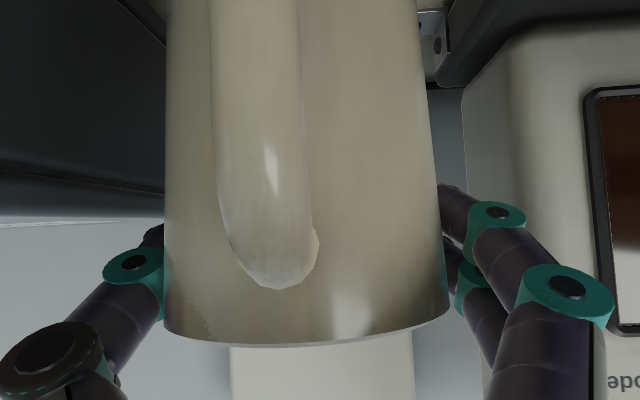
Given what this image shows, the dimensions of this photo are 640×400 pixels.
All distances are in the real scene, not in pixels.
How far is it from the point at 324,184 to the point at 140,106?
0.116 meters

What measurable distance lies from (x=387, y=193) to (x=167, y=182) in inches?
2.16

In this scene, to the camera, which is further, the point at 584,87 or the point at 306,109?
the point at 584,87

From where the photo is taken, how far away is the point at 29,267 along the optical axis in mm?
314

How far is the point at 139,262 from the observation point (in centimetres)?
9.5

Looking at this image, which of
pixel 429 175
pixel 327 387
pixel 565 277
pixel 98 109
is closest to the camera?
pixel 565 277

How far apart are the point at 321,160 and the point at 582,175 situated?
10.9 cm

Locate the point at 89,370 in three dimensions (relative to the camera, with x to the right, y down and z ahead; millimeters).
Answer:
(-43, 32, 68)

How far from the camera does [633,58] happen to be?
13.1 cm

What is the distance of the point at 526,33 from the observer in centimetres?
13.7

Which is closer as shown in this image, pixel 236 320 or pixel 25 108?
pixel 236 320

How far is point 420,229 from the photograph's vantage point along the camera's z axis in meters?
0.083

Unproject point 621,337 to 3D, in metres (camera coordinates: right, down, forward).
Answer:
(0.105, 0.048, 0.126)

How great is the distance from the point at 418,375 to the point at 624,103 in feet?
0.773

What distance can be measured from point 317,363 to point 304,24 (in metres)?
0.230

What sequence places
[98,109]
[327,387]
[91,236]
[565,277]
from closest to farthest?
[565,277]
[98,109]
[327,387]
[91,236]

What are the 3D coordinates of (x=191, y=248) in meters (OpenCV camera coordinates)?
(-0.028, 0.011, 0.079)

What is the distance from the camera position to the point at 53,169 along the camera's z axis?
0.108 m

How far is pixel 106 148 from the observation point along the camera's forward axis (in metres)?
0.129

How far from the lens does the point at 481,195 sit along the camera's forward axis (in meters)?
0.175

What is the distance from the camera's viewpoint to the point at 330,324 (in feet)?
0.230

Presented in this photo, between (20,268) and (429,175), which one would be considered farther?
(20,268)

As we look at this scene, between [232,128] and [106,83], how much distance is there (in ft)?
0.395
